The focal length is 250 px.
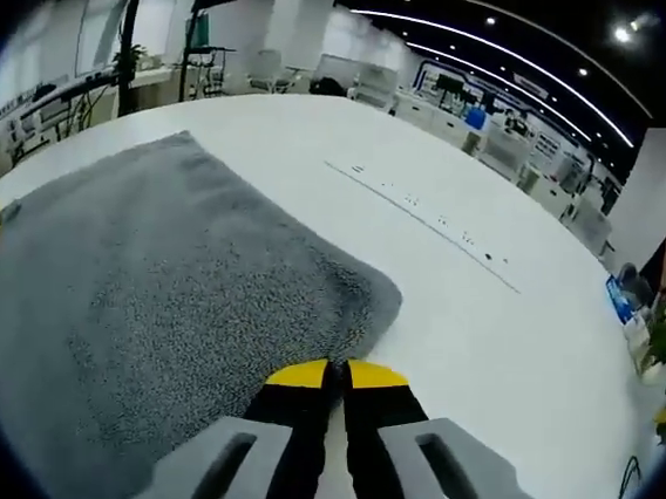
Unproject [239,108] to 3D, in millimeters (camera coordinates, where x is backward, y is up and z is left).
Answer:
(-451, 308, 201)

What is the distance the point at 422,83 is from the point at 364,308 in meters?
6.868

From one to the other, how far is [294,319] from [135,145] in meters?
0.342

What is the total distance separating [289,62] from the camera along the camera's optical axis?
3.054m

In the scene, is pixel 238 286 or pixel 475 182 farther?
pixel 475 182

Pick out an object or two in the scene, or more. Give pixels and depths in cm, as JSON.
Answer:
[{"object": "towel", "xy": [141, 294], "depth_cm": 11.2}]

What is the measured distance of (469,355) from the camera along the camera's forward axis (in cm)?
14.7

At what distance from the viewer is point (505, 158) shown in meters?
1.843

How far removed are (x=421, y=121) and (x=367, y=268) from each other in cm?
254.3

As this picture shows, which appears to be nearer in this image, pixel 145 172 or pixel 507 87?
pixel 145 172

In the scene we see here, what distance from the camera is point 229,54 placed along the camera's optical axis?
3039 mm

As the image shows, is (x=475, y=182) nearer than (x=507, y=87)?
Yes

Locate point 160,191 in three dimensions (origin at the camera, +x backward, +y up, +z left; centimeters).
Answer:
(-18.2, 5.3, 15.7)

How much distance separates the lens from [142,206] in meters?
0.162

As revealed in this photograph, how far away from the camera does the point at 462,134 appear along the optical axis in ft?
6.414

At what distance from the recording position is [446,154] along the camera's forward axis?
0.565m

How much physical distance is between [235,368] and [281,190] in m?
0.177

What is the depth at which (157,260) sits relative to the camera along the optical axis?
13.2 centimetres
